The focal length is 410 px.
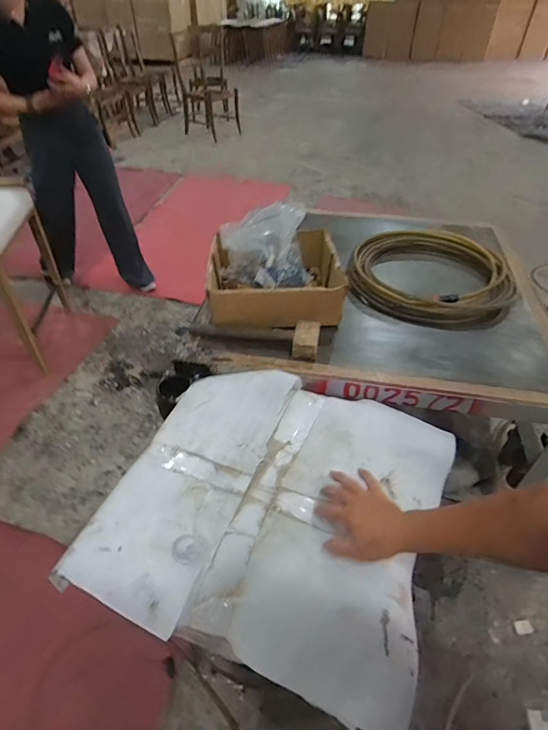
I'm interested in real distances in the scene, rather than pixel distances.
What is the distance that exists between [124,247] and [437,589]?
7.128 feet

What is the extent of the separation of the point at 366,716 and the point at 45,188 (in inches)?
94.50

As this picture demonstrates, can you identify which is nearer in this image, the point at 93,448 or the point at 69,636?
the point at 69,636

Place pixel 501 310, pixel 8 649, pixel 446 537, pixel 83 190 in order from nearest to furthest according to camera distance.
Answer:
1. pixel 446 537
2. pixel 501 310
3. pixel 8 649
4. pixel 83 190

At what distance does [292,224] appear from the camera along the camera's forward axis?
1.01 meters

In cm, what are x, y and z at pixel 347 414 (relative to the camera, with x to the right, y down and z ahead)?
(14.1, 9.4, 78.5)

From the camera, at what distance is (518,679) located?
1.04 metres

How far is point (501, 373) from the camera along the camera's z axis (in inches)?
35.26

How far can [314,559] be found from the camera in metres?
0.60

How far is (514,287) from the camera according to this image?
1074mm

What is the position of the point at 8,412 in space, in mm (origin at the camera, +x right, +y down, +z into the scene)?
(-1127, 200, 1737)

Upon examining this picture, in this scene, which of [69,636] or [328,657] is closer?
[328,657]

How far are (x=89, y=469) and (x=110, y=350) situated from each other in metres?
0.68

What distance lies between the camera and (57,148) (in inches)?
74.99

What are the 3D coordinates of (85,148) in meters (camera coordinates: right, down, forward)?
(-0.880, -1.009, 1.905)

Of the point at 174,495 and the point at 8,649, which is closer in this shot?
the point at 174,495

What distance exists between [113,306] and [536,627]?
223.6 cm

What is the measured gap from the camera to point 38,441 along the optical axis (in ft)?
5.31

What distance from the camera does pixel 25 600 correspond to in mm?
1237

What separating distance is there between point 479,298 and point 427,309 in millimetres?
135

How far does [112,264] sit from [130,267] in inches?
3.83

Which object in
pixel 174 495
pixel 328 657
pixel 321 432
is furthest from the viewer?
pixel 321 432

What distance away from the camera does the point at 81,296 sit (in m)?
2.37
